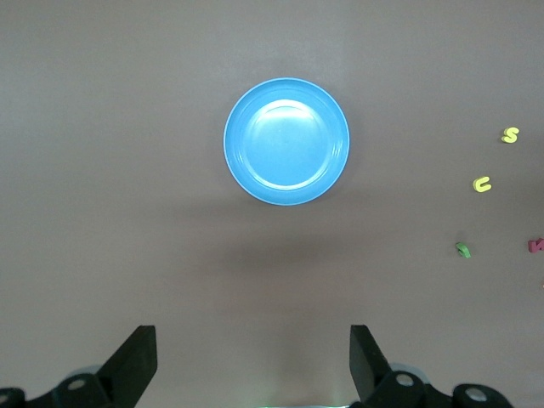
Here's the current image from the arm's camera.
[request] how wide the blue plate is? Tell me briefly.
[reply] Around 0.197 metres, I'd say.
